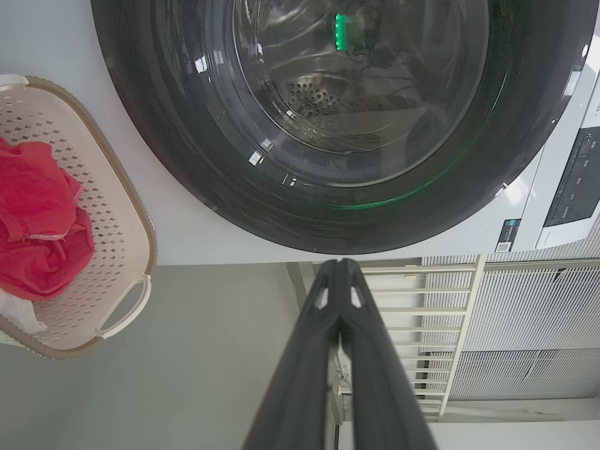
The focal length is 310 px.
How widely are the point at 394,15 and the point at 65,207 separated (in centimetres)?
41.6

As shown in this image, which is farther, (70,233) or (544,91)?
(70,233)

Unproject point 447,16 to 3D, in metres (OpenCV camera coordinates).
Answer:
(0.146, -0.209, 0.284)

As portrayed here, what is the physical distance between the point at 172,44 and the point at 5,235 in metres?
0.247

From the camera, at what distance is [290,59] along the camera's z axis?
1.191ft

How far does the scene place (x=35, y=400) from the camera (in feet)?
1.468

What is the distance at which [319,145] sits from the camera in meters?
0.409

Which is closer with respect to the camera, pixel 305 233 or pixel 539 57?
pixel 539 57

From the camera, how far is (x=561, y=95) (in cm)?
25.0

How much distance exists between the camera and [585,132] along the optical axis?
0.322 m

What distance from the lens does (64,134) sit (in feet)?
1.287

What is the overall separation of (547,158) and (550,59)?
0.153 metres

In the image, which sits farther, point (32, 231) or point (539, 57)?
point (32, 231)

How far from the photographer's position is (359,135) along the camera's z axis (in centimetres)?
38.8

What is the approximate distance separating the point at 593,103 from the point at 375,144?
0.831ft

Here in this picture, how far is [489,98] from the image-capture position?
29.0 centimetres

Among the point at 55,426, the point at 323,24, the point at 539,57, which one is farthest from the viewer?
the point at 55,426

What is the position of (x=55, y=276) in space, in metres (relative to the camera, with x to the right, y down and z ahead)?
(-0.279, 0.059, 0.382)

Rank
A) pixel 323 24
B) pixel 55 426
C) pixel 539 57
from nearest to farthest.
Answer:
pixel 539 57, pixel 323 24, pixel 55 426

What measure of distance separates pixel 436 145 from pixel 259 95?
0.224 metres

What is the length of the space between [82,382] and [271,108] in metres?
0.519

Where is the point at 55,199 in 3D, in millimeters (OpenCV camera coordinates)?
(-262, -27, 359)

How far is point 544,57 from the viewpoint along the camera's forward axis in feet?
0.781
